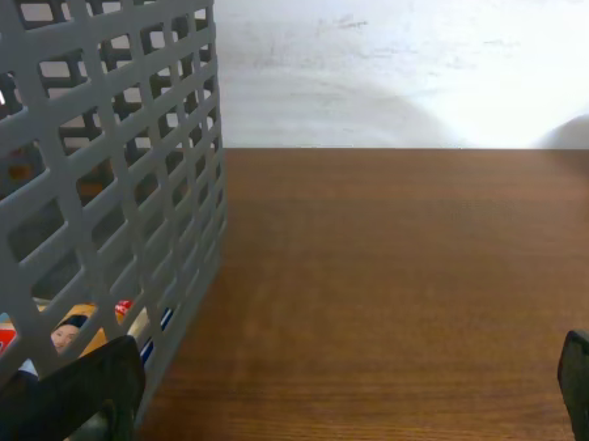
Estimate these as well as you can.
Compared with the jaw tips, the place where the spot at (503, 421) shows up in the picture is lower.
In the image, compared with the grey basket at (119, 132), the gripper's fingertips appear lower.
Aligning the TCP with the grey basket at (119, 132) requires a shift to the left.
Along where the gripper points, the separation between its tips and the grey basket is 0.113 metres.
